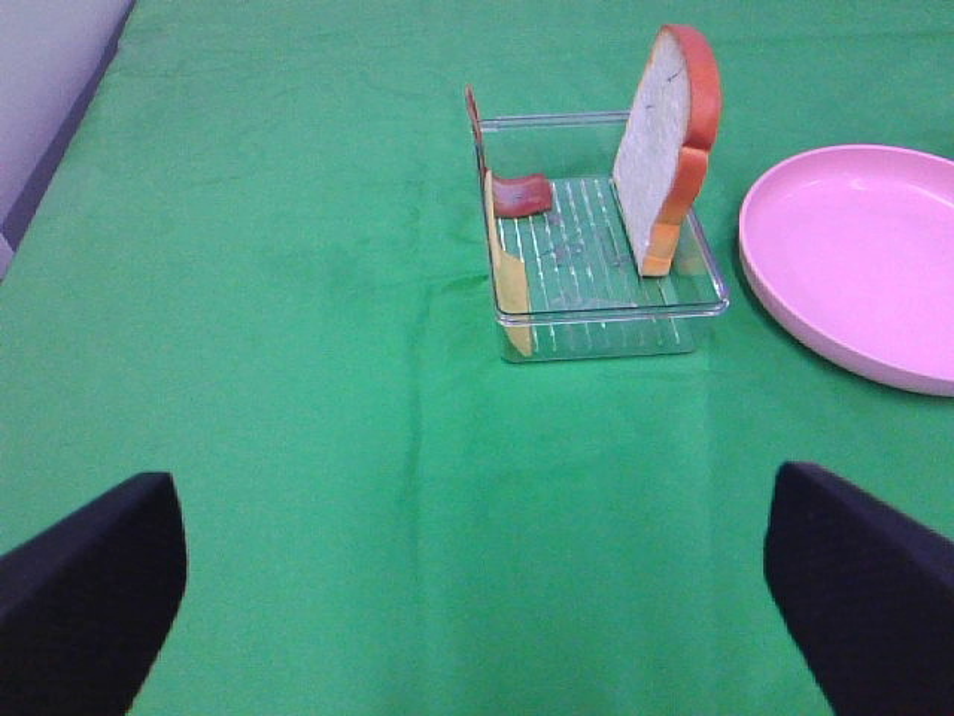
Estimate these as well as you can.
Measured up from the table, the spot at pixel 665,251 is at 3 centimetres.
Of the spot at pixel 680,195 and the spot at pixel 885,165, the spot at pixel 885,165 is lower.
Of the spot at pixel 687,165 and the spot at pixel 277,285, the spot at pixel 687,165 is higher.
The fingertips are 24 centimetres off the table.
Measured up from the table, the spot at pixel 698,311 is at 4 centimetres.
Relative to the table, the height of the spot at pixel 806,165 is 3 centimetres.
